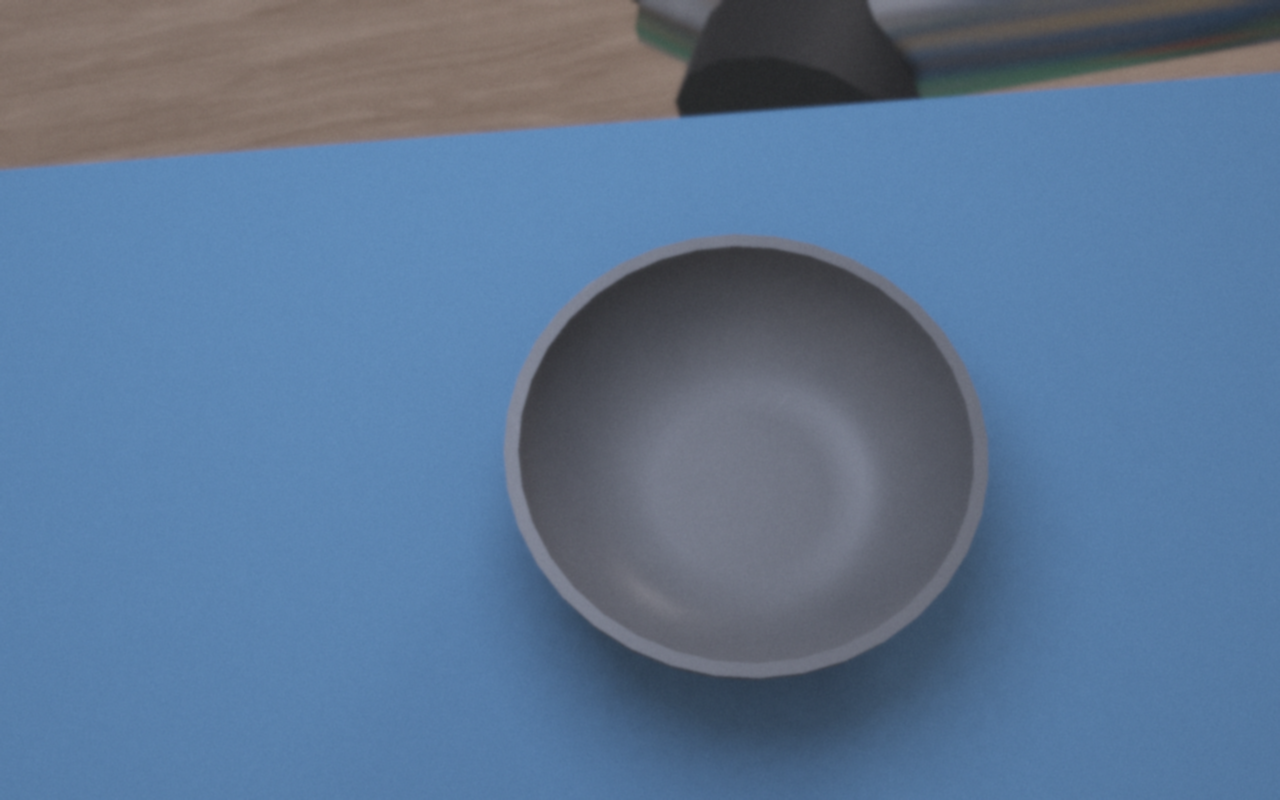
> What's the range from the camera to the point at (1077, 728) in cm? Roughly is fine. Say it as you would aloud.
Forty-two centimetres
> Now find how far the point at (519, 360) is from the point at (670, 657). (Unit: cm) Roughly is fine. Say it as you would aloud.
Nine centimetres
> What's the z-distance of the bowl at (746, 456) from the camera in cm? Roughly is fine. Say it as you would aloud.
Forty-five centimetres
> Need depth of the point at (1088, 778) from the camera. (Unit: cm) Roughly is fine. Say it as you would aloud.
Forty-two centimetres
